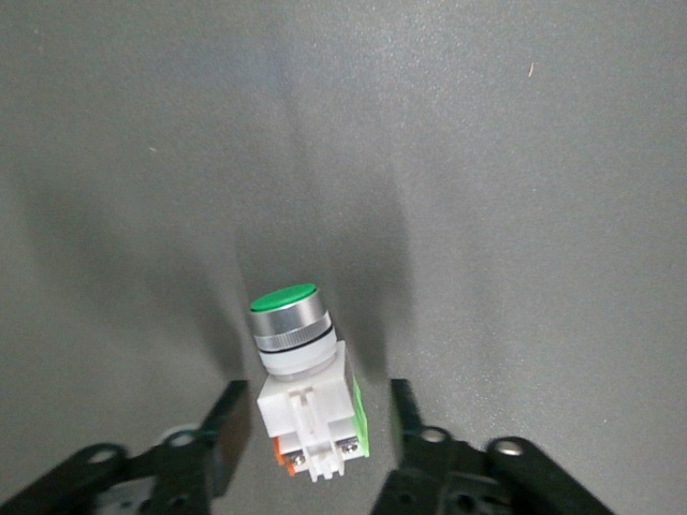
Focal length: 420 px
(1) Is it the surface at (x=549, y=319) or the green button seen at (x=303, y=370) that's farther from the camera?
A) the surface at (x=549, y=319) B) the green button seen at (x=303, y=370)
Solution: A)
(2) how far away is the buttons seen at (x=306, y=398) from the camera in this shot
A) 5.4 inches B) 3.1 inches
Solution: A)
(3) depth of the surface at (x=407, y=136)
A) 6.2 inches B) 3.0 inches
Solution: A)
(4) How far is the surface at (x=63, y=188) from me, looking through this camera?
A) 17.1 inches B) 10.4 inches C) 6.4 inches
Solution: C)
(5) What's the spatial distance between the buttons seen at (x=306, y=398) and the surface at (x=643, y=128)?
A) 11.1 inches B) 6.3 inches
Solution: B)
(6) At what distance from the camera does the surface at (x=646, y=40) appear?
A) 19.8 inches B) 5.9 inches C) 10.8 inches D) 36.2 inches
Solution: B)
